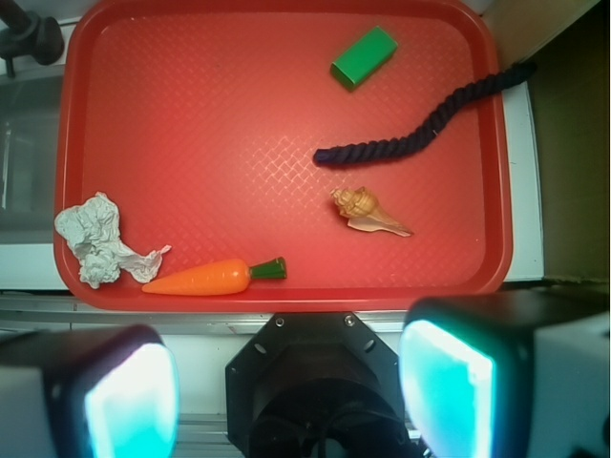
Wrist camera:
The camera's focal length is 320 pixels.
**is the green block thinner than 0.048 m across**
yep

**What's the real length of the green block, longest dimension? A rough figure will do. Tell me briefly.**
Judging from the image, the green block is about 0.07 m long.

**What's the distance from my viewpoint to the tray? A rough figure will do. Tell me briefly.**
The distance between the lens and the tray is 0.28 m.

